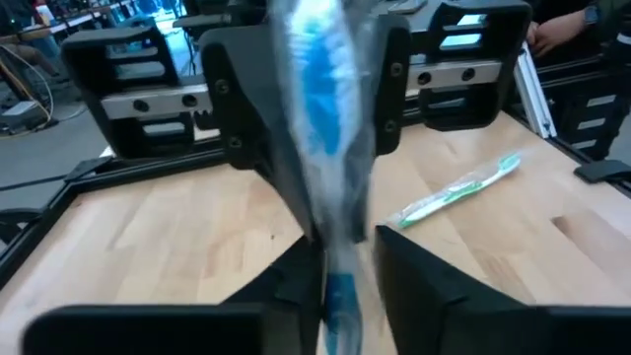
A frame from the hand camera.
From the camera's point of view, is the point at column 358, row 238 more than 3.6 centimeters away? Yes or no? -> yes
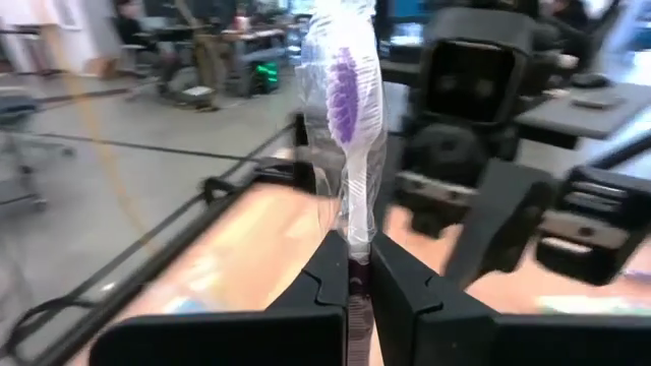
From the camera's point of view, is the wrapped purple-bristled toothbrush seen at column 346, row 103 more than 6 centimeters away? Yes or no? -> yes
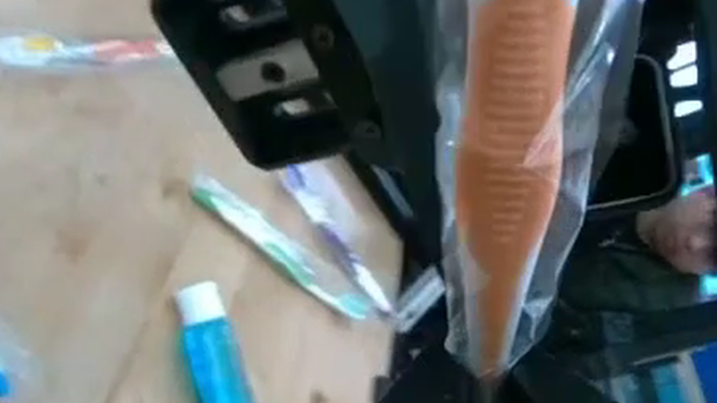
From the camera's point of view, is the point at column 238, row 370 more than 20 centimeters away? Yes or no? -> yes
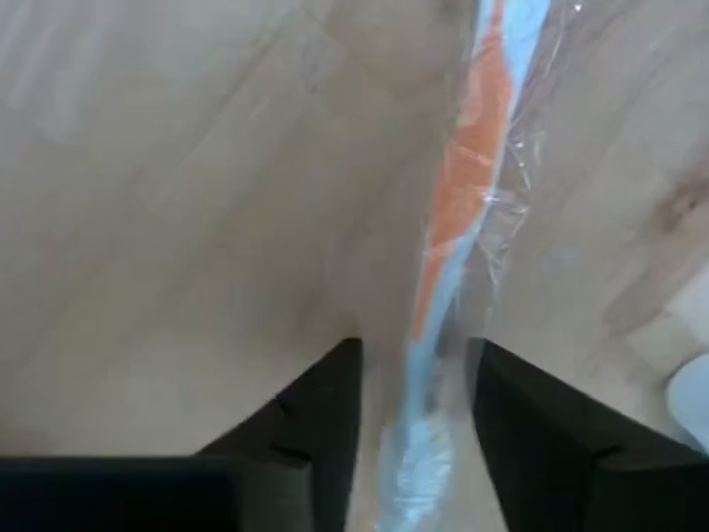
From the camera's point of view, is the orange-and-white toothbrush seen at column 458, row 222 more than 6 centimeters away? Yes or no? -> yes
